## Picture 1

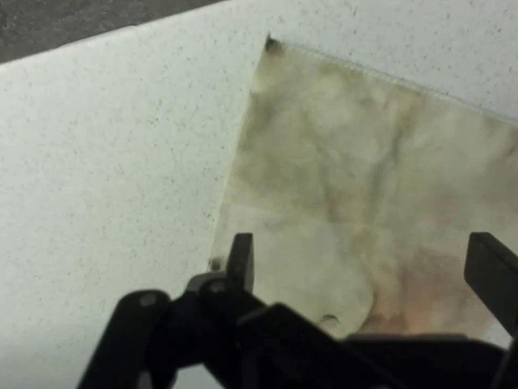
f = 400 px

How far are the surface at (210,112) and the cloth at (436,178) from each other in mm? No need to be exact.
Approximately 194 millimetres
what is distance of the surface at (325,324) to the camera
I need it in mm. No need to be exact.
Approximately 393 millimetres
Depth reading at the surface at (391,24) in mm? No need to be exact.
Approximately 285 millimetres
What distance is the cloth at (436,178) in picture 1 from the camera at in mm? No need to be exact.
Approximately 322 millimetres
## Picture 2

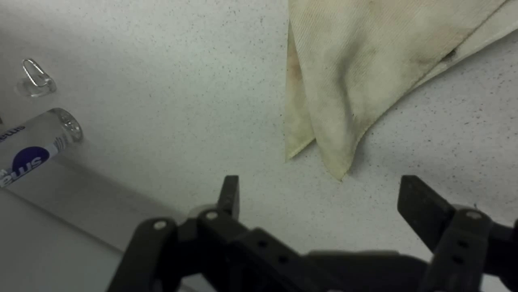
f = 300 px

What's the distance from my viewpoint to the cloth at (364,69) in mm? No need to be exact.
Approximately 291 millimetres
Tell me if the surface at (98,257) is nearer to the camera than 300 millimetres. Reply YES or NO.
NO
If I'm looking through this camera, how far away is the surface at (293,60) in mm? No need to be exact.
Approximately 322 millimetres
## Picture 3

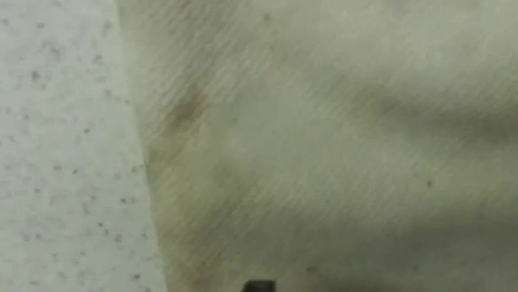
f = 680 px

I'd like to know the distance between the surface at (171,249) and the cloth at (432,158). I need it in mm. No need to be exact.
Approximately 76 millimetres
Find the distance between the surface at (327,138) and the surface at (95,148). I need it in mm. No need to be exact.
Approximately 66 millimetres
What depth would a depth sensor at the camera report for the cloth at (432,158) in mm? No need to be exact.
Approximately 172 millimetres
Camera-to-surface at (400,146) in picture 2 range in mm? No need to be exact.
Approximately 326 millimetres
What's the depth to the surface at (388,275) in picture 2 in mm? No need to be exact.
Approximately 86 millimetres
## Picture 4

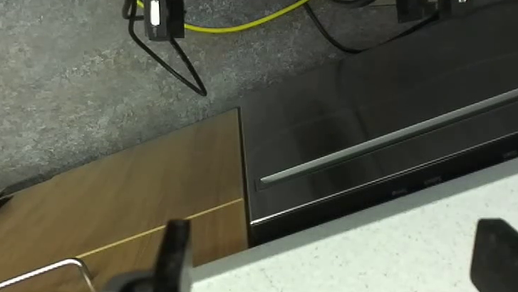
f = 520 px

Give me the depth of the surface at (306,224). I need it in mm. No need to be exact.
Approximately 452 millimetres
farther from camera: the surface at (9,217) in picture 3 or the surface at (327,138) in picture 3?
The surface at (9,217) in picture 3
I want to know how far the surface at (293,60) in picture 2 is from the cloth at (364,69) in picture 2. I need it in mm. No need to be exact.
Approximately 75 millimetres
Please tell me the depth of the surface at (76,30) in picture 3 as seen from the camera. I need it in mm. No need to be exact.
Approximately 187 millimetres
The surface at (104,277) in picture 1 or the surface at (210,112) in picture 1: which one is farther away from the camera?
The surface at (104,277) in picture 1
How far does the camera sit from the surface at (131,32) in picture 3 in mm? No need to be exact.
Approximately 178 millimetres
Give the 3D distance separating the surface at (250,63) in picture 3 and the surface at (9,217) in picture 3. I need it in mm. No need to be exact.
Approximately 89 millimetres
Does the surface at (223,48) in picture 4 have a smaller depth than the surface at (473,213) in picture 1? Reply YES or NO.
NO
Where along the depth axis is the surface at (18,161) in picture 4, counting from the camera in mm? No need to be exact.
Approximately 1271 millimetres
